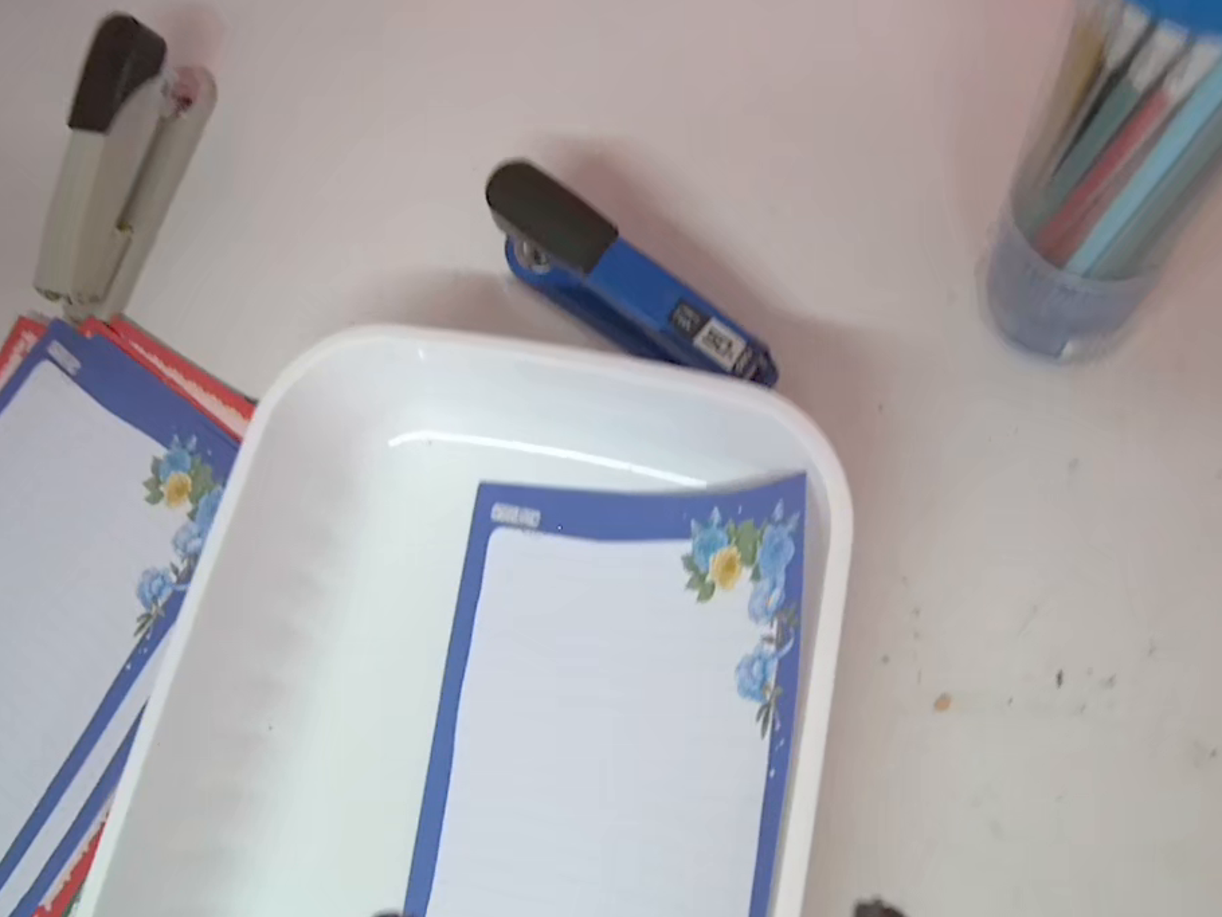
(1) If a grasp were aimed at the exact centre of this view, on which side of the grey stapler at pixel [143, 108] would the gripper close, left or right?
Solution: right
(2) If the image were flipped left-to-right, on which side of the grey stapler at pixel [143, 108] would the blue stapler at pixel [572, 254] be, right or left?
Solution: left
